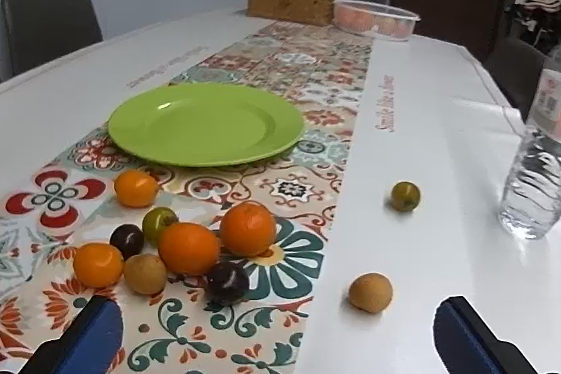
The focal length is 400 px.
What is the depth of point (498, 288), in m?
0.273
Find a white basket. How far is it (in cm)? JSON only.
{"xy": [353, 16], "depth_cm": 103.9}
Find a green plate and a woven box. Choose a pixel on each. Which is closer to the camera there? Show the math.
Green plate: at (191, 125), depth ≈ 45.1 cm
Woven box: at (266, 2), depth ≈ 112.2 cm
Depths: 45.1 < 112.2
Closer: green plate
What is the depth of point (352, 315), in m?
0.247
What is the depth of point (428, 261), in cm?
29.7
